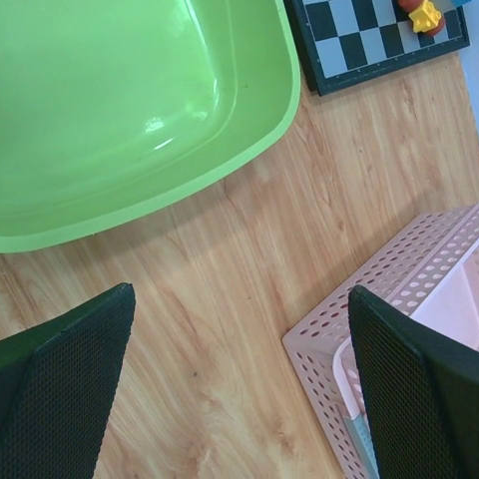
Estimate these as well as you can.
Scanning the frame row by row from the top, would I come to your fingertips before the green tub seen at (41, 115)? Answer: No.
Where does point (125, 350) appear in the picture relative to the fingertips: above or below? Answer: Below.
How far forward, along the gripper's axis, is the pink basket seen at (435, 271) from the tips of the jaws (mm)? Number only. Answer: 149
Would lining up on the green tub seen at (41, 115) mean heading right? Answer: No.
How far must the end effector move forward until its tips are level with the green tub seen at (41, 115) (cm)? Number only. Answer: 17.3
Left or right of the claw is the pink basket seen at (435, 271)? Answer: right
